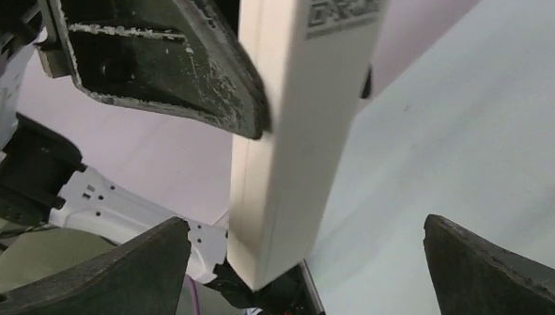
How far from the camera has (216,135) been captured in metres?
0.798

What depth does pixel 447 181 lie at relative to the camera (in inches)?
20.39

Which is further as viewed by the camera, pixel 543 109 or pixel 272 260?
pixel 543 109

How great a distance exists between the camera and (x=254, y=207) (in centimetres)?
13.9

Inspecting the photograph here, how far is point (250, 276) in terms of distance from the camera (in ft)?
0.539

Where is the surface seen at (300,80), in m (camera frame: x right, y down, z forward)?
(0.006, -0.020, 0.106)

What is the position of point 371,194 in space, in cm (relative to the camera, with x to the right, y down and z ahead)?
(14.3, 5.6, 60.3)

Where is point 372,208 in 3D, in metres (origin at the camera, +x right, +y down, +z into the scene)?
(0.141, 0.075, 0.587)

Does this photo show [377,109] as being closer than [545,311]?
No

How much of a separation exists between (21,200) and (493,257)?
448 millimetres

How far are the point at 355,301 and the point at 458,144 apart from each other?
255 mm

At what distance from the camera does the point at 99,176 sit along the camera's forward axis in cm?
47.1

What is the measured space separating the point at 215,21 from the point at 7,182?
0.399 m

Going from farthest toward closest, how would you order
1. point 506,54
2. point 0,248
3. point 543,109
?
point 0,248 → point 506,54 → point 543,109

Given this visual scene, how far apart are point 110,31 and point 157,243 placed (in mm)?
75

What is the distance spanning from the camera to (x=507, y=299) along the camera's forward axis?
83mm

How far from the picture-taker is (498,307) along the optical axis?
87mm

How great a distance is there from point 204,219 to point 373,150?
41.9 centimetres

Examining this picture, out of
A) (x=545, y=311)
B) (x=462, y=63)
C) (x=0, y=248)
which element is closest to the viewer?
(x=545, y=311)

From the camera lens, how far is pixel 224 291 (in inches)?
19.76

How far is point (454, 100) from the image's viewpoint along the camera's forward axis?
59.3cm

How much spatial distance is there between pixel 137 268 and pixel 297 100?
0.060 metres

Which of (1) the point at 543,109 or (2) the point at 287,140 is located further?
(1) the point at 543,109
